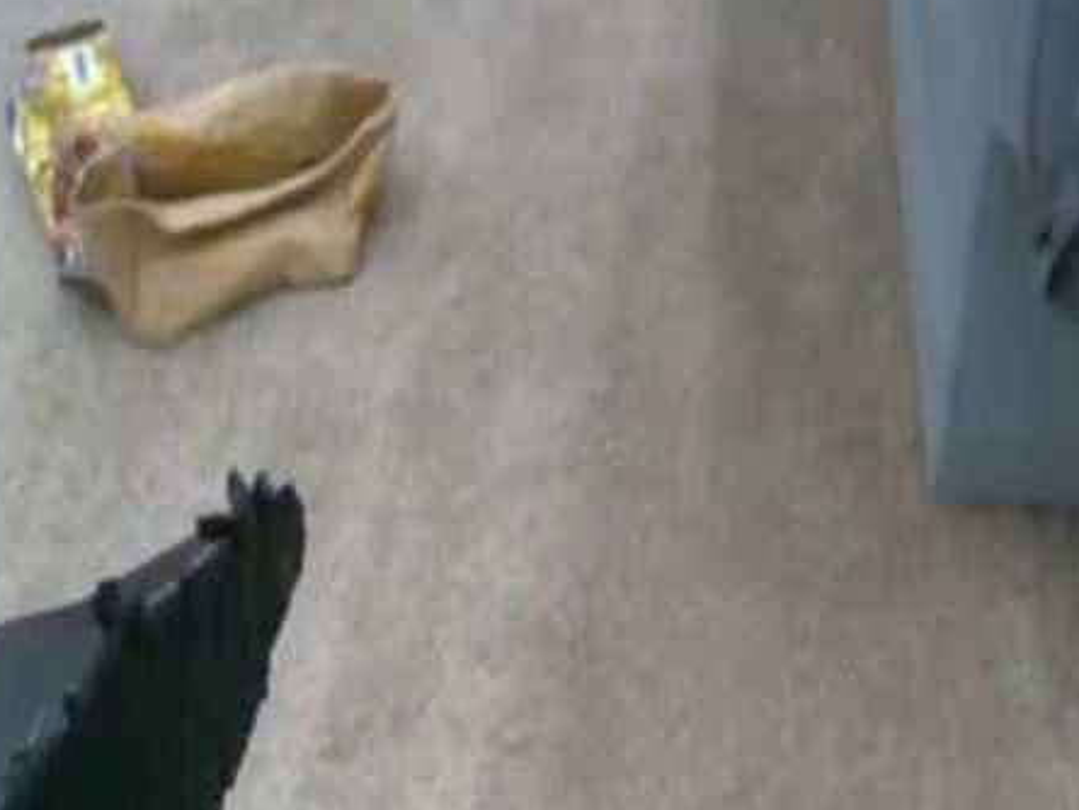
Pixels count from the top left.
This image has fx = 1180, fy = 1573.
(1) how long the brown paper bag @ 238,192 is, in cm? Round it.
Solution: around 17 cm
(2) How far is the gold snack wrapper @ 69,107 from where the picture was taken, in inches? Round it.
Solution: around 30 in
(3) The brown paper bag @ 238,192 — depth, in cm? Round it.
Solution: around 68 cm
